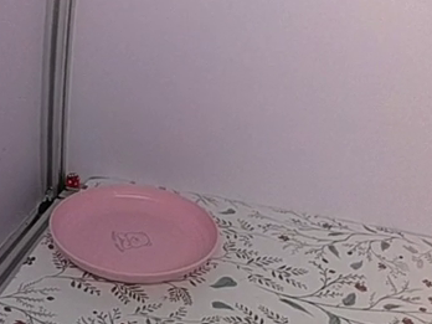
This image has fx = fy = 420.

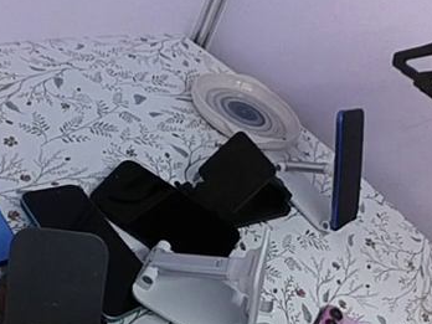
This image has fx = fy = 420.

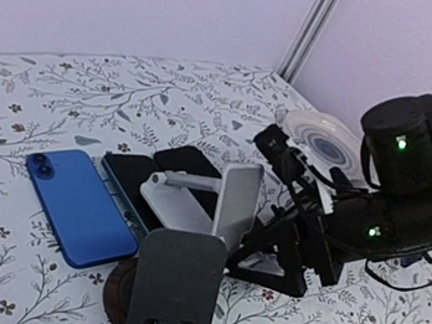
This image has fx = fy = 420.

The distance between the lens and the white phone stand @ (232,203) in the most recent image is 381 mm.
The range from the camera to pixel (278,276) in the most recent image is 342 mm.
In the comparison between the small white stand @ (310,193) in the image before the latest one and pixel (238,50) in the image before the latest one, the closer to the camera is the small white stand @ (310,193) in the image before the latest one.
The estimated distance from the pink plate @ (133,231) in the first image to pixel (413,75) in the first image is 446 mm.
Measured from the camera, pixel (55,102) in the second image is 515 mm away.
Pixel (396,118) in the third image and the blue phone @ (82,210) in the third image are 285 mm apart.
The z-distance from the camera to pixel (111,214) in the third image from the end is 530 mm.
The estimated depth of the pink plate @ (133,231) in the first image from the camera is 505 mm.
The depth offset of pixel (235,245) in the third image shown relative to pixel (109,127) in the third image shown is -128 mm.
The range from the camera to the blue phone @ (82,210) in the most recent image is 384 mm.
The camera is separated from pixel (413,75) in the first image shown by 562 mm.
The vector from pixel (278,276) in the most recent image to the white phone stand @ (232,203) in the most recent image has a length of 79 mm.
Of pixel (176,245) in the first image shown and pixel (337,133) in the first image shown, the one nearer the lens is pixel (176,245) in the first image shown.
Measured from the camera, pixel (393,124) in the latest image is 286 mm away.
